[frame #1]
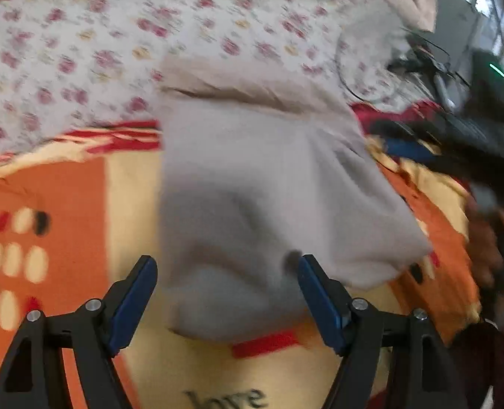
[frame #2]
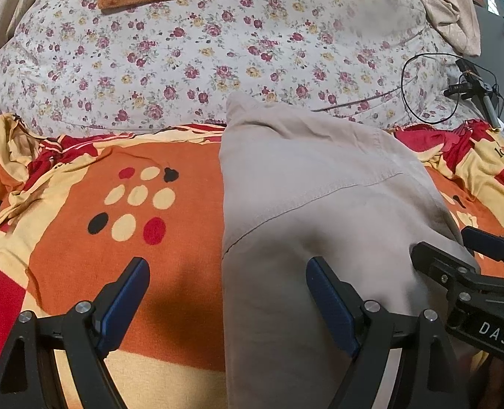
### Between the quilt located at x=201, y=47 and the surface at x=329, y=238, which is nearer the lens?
the surface at x=329, y=238

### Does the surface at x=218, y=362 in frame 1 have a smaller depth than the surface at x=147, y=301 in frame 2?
yes

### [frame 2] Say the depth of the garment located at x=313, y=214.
approx. 14.6cm

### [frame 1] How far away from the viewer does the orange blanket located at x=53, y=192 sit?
approx. 19.0cm

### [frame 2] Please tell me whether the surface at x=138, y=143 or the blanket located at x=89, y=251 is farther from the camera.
the surface at x=138, y=143

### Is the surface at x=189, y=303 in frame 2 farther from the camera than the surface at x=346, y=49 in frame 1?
no

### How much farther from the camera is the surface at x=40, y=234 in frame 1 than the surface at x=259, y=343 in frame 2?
5.1cm

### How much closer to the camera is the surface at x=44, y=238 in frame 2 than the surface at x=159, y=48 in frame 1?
6.7cm

